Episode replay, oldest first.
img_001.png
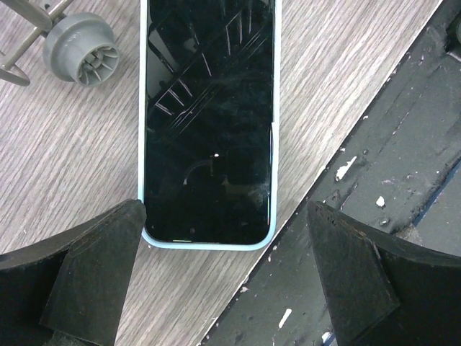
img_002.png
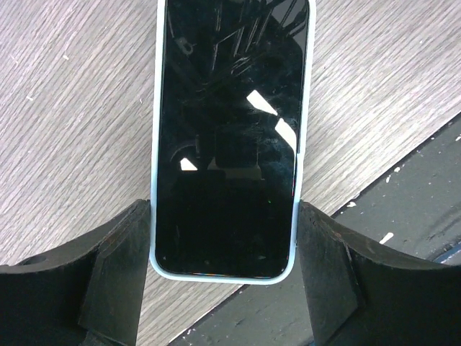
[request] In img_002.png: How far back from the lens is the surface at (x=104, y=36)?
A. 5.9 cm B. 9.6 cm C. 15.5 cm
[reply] C.
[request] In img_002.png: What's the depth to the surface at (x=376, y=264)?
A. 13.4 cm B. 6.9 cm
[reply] B.
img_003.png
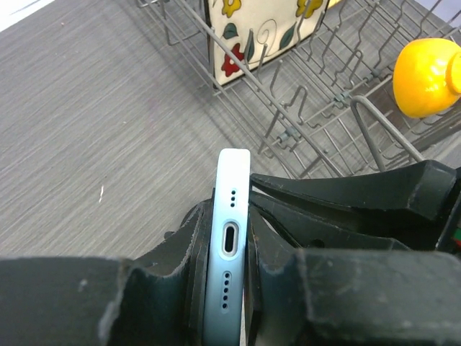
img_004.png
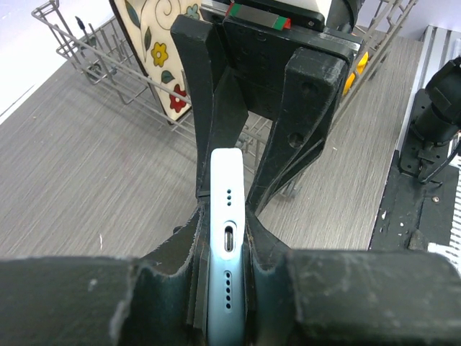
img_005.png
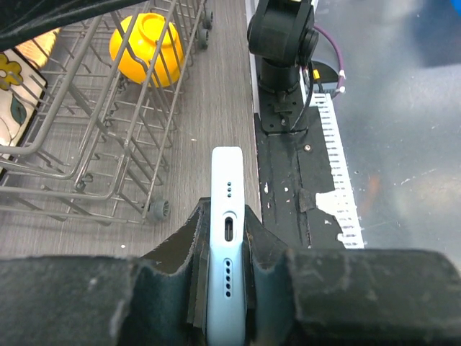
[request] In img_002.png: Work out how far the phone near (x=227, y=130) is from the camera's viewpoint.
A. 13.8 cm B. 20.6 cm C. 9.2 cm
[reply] A.
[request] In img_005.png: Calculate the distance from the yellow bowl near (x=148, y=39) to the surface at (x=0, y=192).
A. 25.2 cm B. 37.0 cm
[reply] A.
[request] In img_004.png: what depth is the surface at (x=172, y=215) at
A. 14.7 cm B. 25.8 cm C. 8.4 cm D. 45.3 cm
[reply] D.
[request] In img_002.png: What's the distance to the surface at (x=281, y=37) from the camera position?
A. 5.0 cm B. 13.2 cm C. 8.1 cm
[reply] B.
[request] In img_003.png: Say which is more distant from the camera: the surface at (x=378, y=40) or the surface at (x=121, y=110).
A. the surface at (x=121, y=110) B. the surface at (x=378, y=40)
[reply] B.
